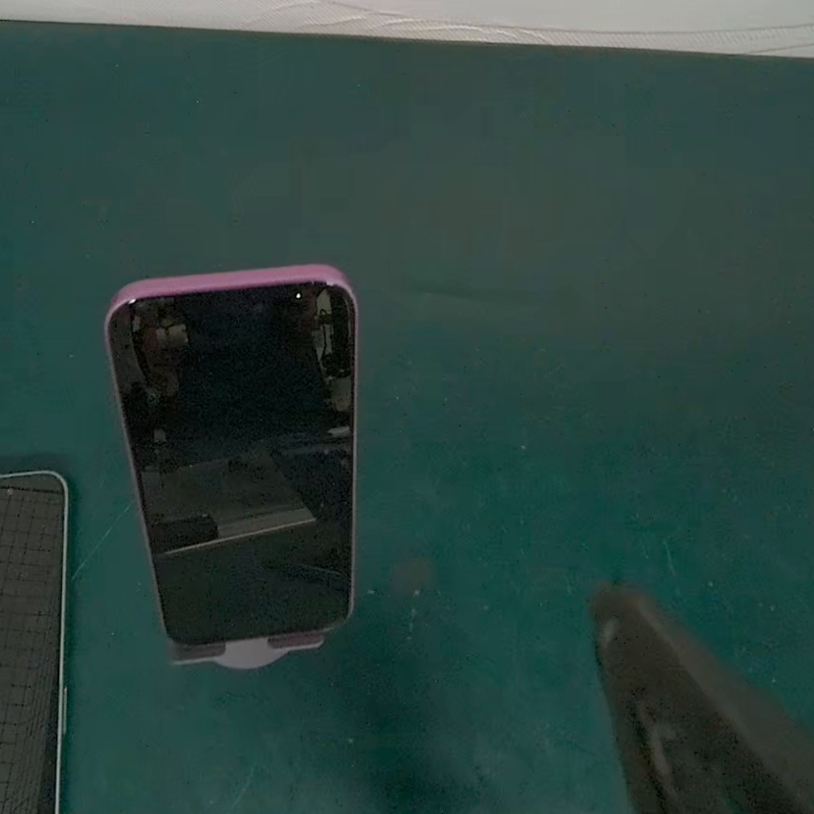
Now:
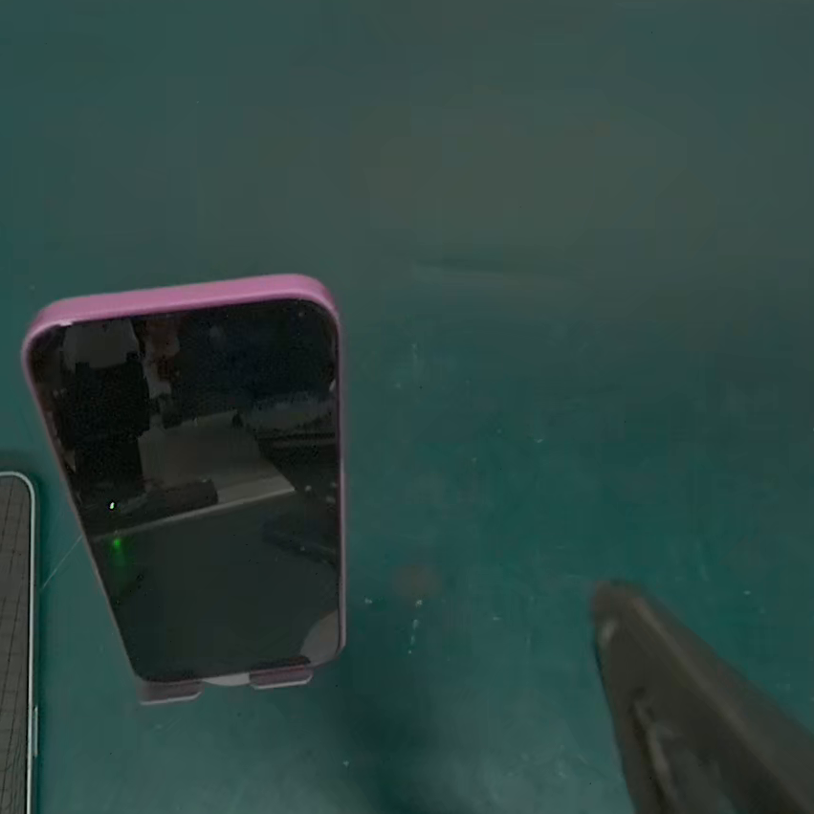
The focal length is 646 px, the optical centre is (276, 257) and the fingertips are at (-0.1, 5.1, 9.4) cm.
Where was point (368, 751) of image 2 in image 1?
[370, 729]
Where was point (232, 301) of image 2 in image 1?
[270, 286]
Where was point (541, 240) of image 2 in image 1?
[526, 271]
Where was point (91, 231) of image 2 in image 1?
[124, 258]
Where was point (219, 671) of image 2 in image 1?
[243, 634]
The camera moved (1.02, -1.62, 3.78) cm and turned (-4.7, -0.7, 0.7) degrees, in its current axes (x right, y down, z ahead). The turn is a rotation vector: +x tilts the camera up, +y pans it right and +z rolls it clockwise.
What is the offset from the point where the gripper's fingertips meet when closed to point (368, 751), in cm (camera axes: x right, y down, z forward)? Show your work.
Same point in image 1: (370, 729)
Lens distortion: small
Without the rotation = (370, 729) rotated by (4.7, 0.7, -0.7) degrees = (378, 652)
Disparity in y = 652 - 751 = -99 px
Pixels from centre = 652 - 257 = 395 px
Depth = (focal length × move down - pixels from centre × move ahead) / disparity = (646 × (-1.62) - 395 × 3.78) / (-99) = (-1046.52 - 1493.1) / (-99) = -2539.62 / (-99) = 25.7 cm
Right of the camera ≈ 3.7 cm
Down from the camera ≈ 18.4 cm
From the fingertips = (right, down, depth) - fingertips = (3.7, 18.4, 25.7) - (-0.1, 5.1, 9.4) = (3.8, 13.3, 16.3) cm
Is that point where the fingertips would close? no
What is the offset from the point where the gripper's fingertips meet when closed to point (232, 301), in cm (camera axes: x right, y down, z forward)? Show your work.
Same point in image 1: (270, 286)
Lens distortion: small
Without the rotation = (270, 286) rotated by (4.7, 0.7, -0.7) degrees = (278, 233)
Disparity in y = 233 - 301 = -68 px
Pixels from centre = 233 - 257 = -24 px
Depth = (focal length × move down - pixels from centre × move ahead) / disparity = (646 × (-1.62) - (-24) × 3.78) / (-68) = (-1046.52 - (-90.72)) / (-68) = -955.8 / (-68) = 14.1 cm
Right of the camera = (x - centre x) × depth / focal length = (232 - 276) × 14.1 / 646 = -1.0 cm
Down from the camera = (y - centre y) × depth / focal length = (301 - 257) × 14.1 / 646 = 1.0 cm
From the fingertips = (right, down, depth) - fingertips = (-1.0, 1.0, 14.1) - (-0.1, 5.1, 9.4) = (-0.9, -4.1, 4.7) cm
Is that point where the fingertips would close? no
